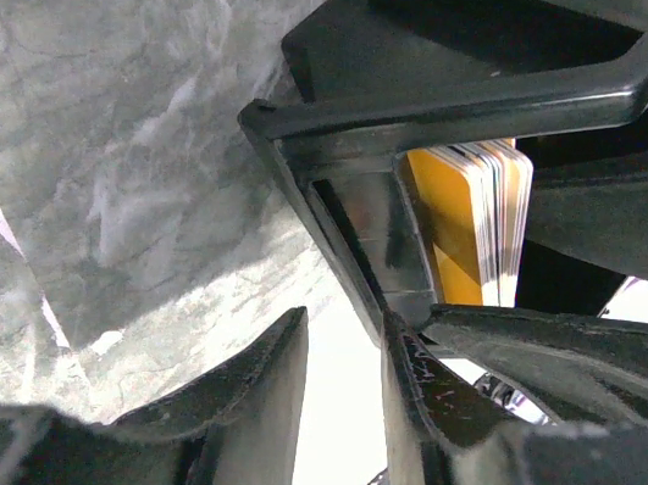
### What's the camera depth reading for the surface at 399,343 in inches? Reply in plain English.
The surface at 399,343 appears at a camera distance of 4.4 in.

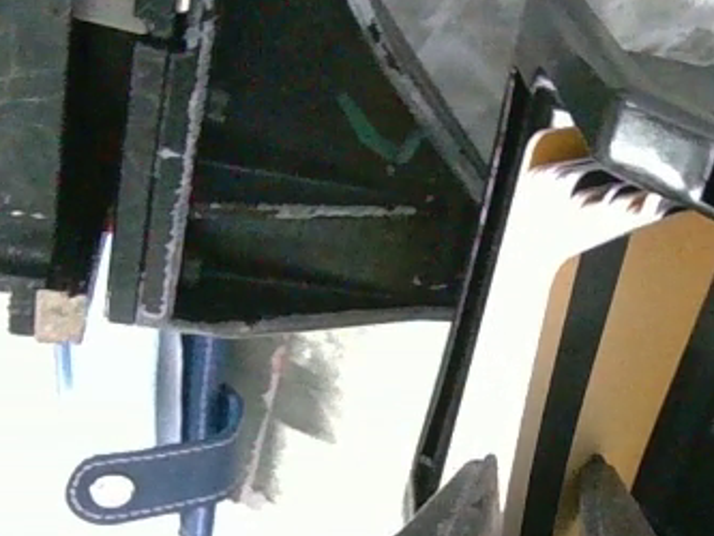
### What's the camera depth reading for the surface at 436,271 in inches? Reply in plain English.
The surface at 436,271 appears at a camera distance of 7.3 in.

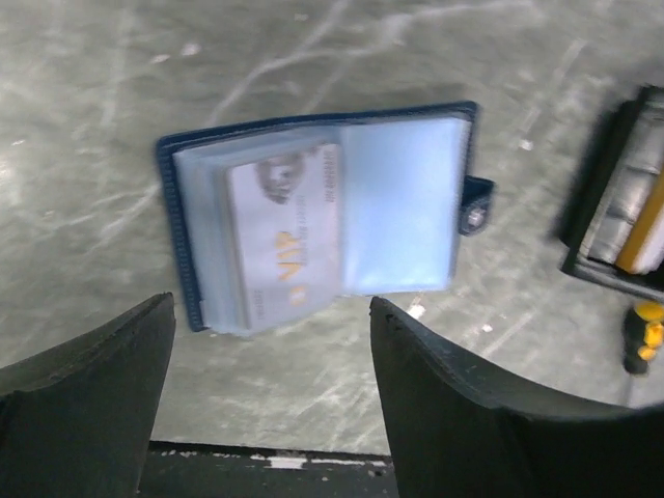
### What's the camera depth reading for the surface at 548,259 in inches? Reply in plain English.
The surface at 548,259 appears at a camera distance of 13.7 in.

